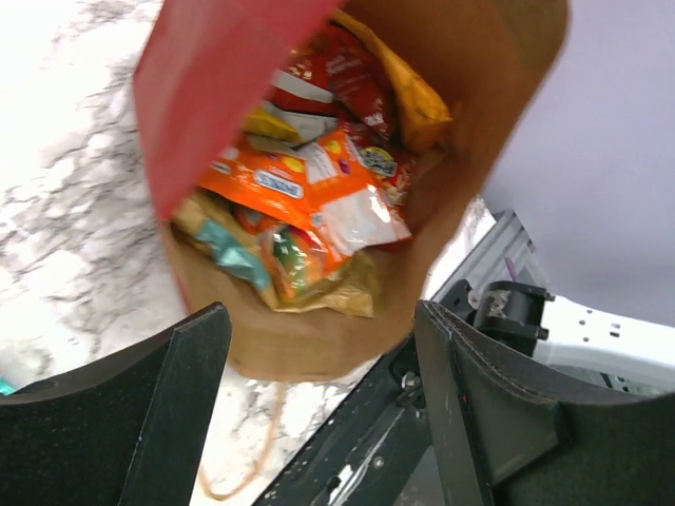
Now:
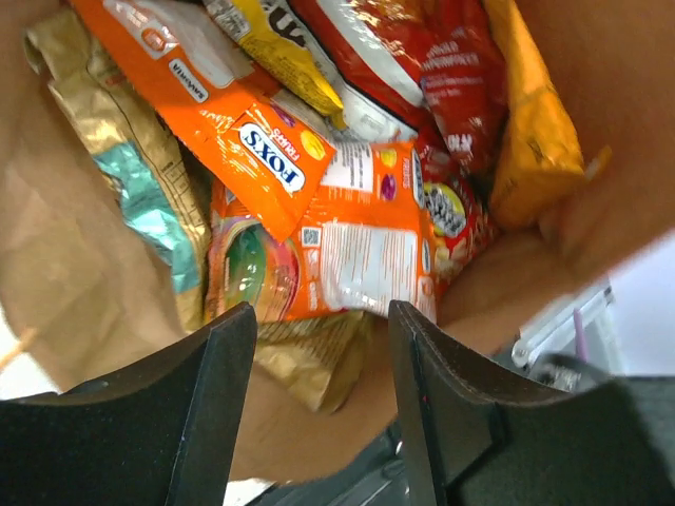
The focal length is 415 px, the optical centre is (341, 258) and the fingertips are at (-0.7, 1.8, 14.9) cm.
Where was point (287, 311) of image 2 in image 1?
[325, 270]
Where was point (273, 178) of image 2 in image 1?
[286, 196]
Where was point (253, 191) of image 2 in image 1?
[280, 209]
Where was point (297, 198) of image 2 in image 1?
[304, 201]
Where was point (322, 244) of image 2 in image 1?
[326, 220]
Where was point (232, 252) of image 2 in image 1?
[278, 252]
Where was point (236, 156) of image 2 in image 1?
[261, 194]
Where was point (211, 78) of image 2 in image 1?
[229, 157]
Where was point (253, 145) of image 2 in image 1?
[266, 183]
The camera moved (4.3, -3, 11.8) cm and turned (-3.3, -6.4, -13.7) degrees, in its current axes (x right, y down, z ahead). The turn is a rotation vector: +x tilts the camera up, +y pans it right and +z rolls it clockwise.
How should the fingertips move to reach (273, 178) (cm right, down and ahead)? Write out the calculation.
Match in image 1: (286, 196)
Lens distortion: small
With the camera's turn undone = (286, 196) rotated by (3.3, 6.4, 13.7) degrees = (351, 166)
Disparity in x = 351 - 273 = 78 px
Pixels from centre = 351 - 341 = 10 px
Depth = (focal length × move right - pixels from centre × move ahead) / disparity = (415 × 4.3 - 10 × 11.8) / 78 = (1784.5 - 118) / 78 = 1666.5 / 78 = 21.4 cm
Right of the camera = (x - centre x) × depth / focal length = (273 - 341) × 21.4 / 415 = -3.5 cm
Down from the camera = (y - centre y) × depth / focal length = (178 - 258) × 21.4 / 415 = -4.1 cm
From the fingertips = (right, down, depth) - fingertips = (-3.5, -4.1, 21.4) - (-0.7, 1.8, 14.9) = (-2.8, -5.9, 6.5) cm
Between the fingers? no
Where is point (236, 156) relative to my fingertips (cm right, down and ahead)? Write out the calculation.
Match in image 1: (261, 194)
Lens distortion: small
With the camera's turn undone = (261, 194) rotated by (3.3, 6.4, 13.7) degrees = (327, 159)
Disparity in x = 327 - 236 = 91 px
Pixels from centre = 327 - 341 = -14 px
Depth = (focal length × move right - pixels from centre × move ahead) / disparity = (415 × 4.3 - (-14) × 11.8) / 91 = (1784.5 - (-165.2)) / 91 = 1949.7 / 91 = 21.4 cm
Right of the camera = (x - centre x) × depth / focal length = (236 - 341) × 21.4 / 415 = -5.4 cm
Down from the camera = (y - centre y) × depth / focal length = (156 - 258) × 21.4 / 415 = -5.3 cm
From the fingertips = (right, down, depth) - fingertips = (-5.4, -5.3, 21.4) - (-0.7, 1.8, 14.9) = (-4.7, -7.1, 6.5) cm
Between the fingers? no
